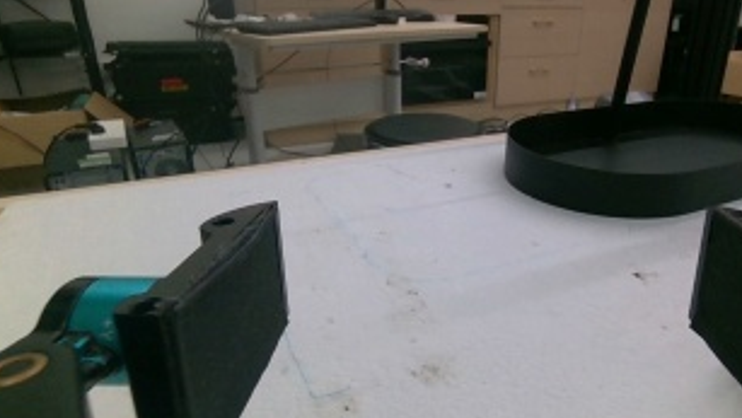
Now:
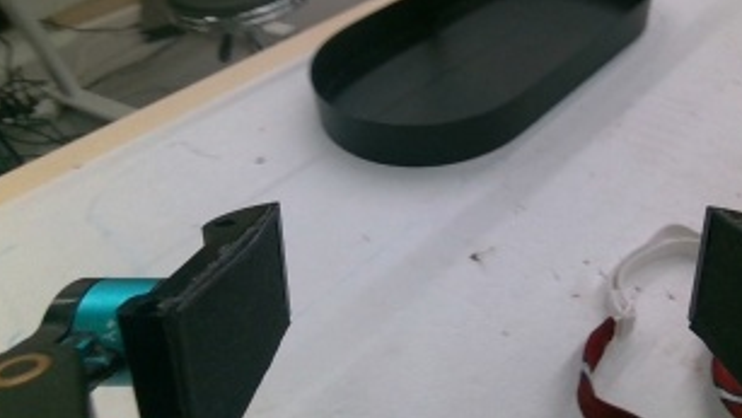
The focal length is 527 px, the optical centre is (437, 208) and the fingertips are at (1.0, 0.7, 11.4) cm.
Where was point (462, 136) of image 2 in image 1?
[635, 192]
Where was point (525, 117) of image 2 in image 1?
[694, 202]
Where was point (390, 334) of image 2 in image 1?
[549, 304]
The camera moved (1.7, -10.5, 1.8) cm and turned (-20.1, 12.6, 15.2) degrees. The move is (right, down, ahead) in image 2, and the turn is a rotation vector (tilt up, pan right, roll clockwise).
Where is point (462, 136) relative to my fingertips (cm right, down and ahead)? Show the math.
Same point in image 1: (635, 192)
Lens distortion: small
Without the rotation = (635, 192) rotated by (20.1, -12.6, -15.2) degrees = (486, -35)
Shift in y = -35 - 136 = -171 px
Pixels from centre = -35 - 208 = -243 px
Depth = (focal length * move down - pixels from centre * move ahead) / shift = (527 * (-10.5) - (-243) * 1.8) / (-171) = (-5533.5 - (-437.4)) / (-171) = -5096.1 / (-171) = 29.8 cm
Right of the camera = (x - centre x) * depth / focal length = (462 - 437) * 29.8 / 527 = 1.4 cm
Down from the camera = (y - centre y) * depth / focal length = (136 - 208) * 29.8 / 527 = -4.1 cm
Offset = (right, down, depth) - fingertips = (1.4, -4.1, 29.8) - (1.0, 0.7, 11.4) = (0.4, -4.8, 18.4) cm
Between the fingers? no
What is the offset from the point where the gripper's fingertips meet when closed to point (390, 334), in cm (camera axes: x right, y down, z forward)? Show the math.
Same point in image 1: (549, 304)
Lens distortion: small
Without the rotation = (549, 304) rotated by (20.1, -12.6, -15.2) degrees = (428, 102)
Shift in y = 102 - 334 = -232 px
Pixels from centre = 102 - 208 = -106 px
Depth = (focal length * move down - pixels from centre * move ahead) / shift = (527 * (-10.5) - (-106) * 1.8) / (-232) = (-5533.5 - (-190.8)) / (-232) = -5342.7 / (-232) = 23.0 cm
Right of the camera = (x - centre x) * depth / focal length = (390 - 437) * 23.0 / 527 = -2.1 cm
Down from the camera = (y - centre y) * depth / focal length = (334 - 208) * 23.0 / 527 = 5.5 cm
Offset = (right, down, depth) - fingertips = (-2.1, 5.5, 23.0) - (1.0, 0.7, 11.4) = (-3.1, 4.8, 11.6) cm
Between the fingers? no
